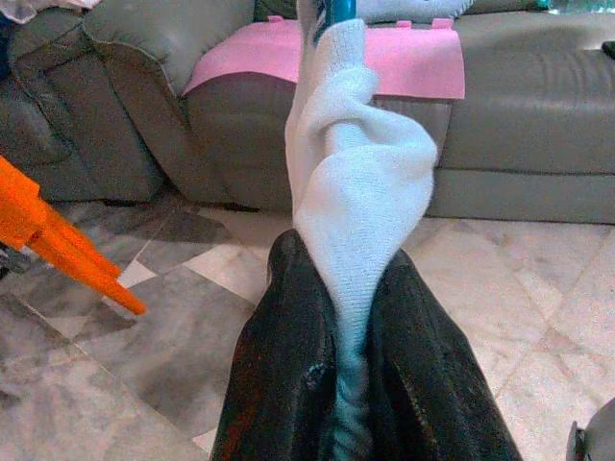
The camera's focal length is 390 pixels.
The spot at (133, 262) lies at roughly 1040 mm from the camera.
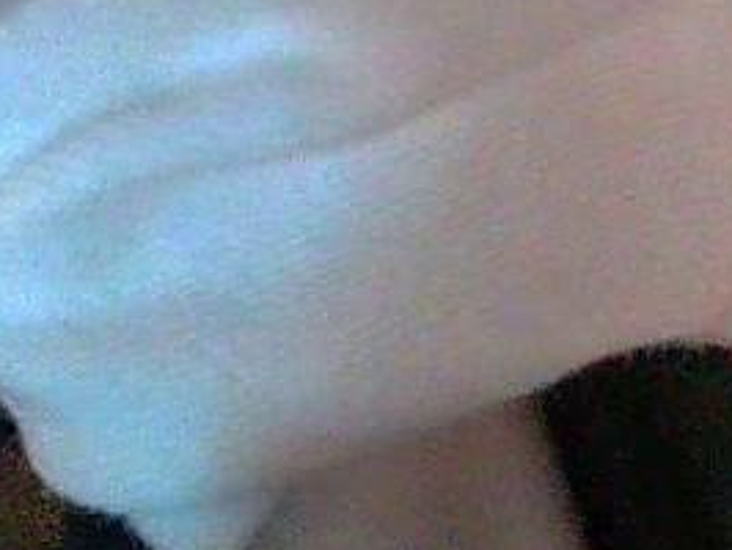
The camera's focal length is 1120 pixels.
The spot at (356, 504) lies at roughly 60 mm from the camera.
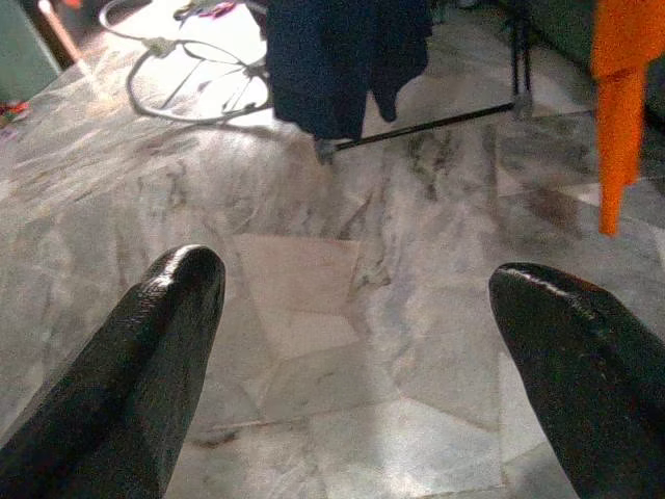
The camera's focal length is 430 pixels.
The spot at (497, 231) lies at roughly 899 mm from the camera.
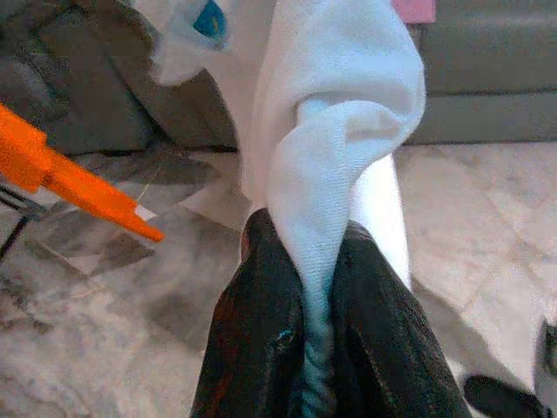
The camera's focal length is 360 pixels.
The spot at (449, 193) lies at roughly 905 mm from the camera.
